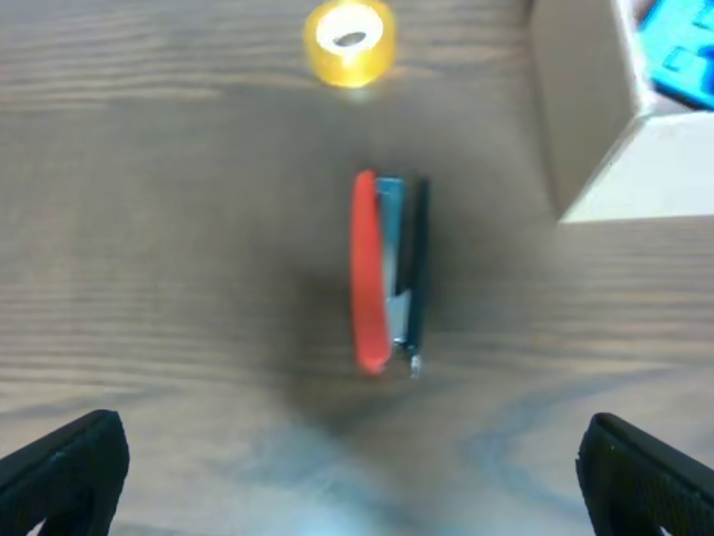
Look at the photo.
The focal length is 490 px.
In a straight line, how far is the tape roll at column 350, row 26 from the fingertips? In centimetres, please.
26.7
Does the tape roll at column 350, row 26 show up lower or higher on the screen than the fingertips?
higher
